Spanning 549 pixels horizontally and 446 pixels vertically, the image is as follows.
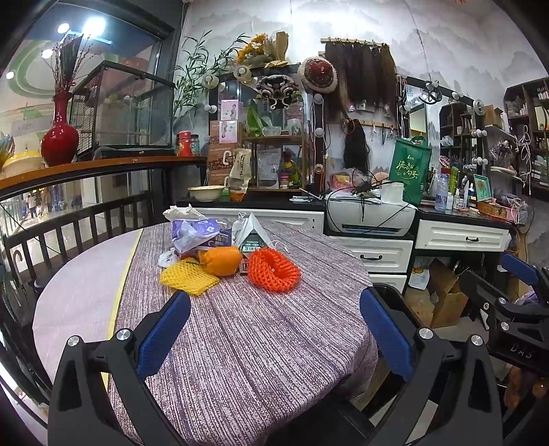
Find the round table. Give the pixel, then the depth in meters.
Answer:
(260, 343), 0.226 meters

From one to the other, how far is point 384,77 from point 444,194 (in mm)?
791

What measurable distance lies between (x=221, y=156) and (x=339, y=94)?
0.82 metres

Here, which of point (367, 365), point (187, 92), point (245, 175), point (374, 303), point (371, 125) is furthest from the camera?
point (187, 92)

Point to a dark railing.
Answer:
(76, 223)

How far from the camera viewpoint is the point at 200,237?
1.174 ft

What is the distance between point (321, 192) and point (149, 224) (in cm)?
137.1

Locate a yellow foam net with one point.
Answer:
[188, 277]

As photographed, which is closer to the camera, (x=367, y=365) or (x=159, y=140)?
(x=367, y=365)

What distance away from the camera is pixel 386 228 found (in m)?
0.84

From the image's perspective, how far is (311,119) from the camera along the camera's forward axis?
1.11 meters

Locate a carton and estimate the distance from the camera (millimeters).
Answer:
(252, 235), 427 millimeters

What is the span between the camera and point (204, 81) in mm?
1122

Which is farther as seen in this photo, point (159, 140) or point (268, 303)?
point (159, 140)

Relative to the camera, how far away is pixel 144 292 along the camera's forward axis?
30.9 cm

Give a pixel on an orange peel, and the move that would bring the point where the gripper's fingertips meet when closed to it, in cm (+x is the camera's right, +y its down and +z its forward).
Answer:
(221, 260), offset (-9.2, 1.8, 22.2)

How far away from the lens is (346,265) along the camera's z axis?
0.42 metres

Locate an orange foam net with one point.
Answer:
(272, 270)

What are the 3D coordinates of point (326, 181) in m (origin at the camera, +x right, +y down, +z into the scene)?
(0.305, -0.291, 1.212)

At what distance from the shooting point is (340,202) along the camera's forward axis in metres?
0.84

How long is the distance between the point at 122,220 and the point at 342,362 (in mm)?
1650

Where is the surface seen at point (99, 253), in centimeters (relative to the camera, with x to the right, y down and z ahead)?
(-50.8, 6.6, 44.9)

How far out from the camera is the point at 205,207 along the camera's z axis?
40.47 inches
